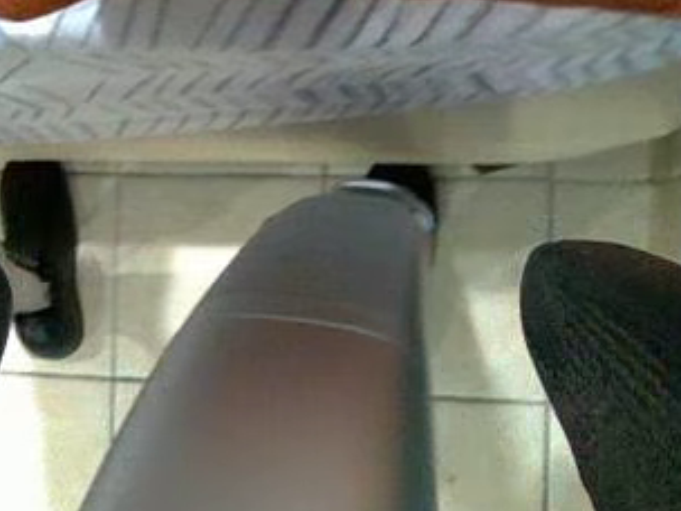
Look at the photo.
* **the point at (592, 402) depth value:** 9.5 centimetres
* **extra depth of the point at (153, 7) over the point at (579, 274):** 23.2 centimetres
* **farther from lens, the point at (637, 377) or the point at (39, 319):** the point at (39, 319)
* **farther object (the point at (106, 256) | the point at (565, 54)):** the point at (106, 256)
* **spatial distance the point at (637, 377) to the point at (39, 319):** 70.0 centimetres
